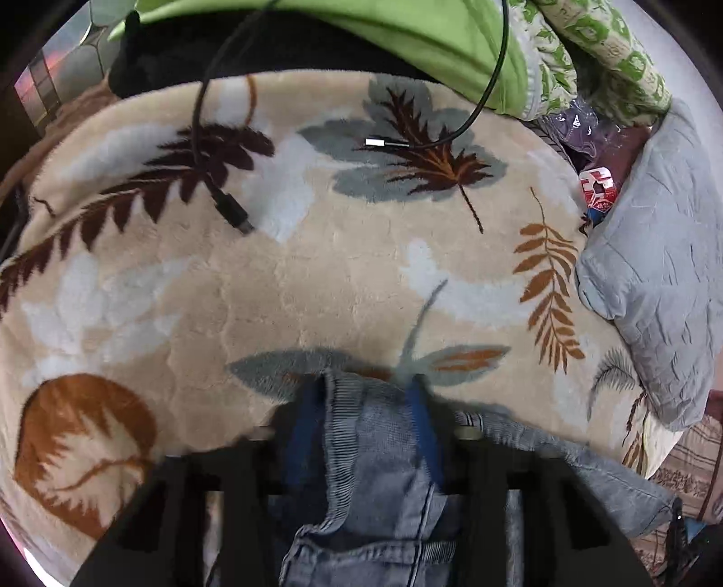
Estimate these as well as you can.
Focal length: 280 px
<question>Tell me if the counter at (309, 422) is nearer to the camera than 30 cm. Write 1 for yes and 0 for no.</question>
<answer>I can't see the counter here.</answer>
<question>How far is point (326, 339) from where the picture was taken, in centimetres?</question>
<answer>Somewhere near 13.5 cm.</answer>
<question>Point to the pants.</question>
<answer>(374, 451)</answer>
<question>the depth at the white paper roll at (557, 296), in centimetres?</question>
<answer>I don't see the white paper roll anywhere in the frame.</answer>
<question>Could you check which is nearer to the camera, point (568, 334) or point (271, 82)?</question>
<answer>The nearer one is point (271, 82).</answer>
